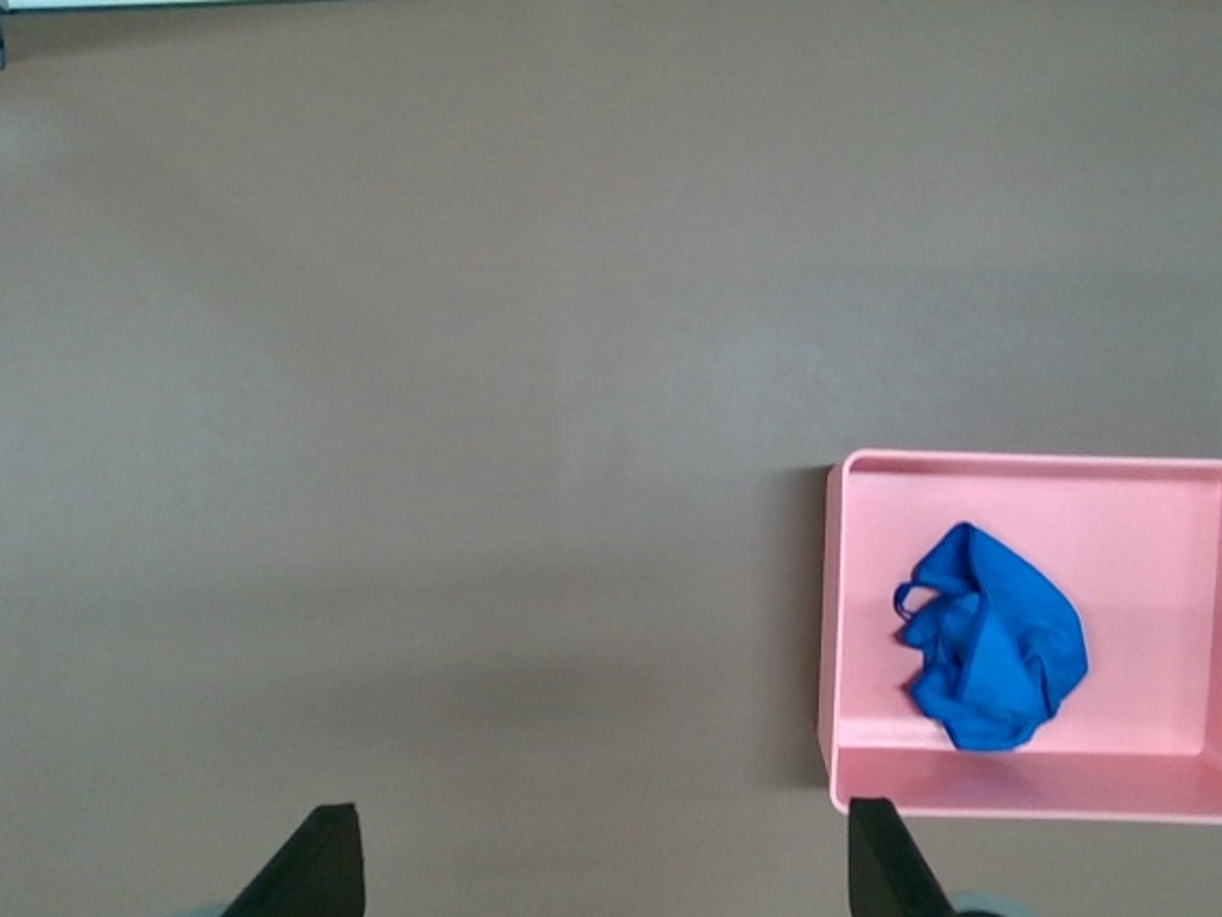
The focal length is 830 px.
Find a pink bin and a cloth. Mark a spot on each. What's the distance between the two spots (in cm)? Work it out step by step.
Pink bin: pixel (1193, 566), depth ~ 63.0 cm
Cloth: pixel (999, 638), depth ~ 58.9 cm
Difference across the image ~ 17.5 cm
Depth difference = 63.0 - 58.9 = 4.1 cm
Distance = sqrt(difference across the image**2 + depth difference**2) = sqrt(17.5**2 + 4.1**2) = 18.0 cm
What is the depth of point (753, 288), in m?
0.62
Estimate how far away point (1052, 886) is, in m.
0.66
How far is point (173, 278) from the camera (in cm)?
63.0
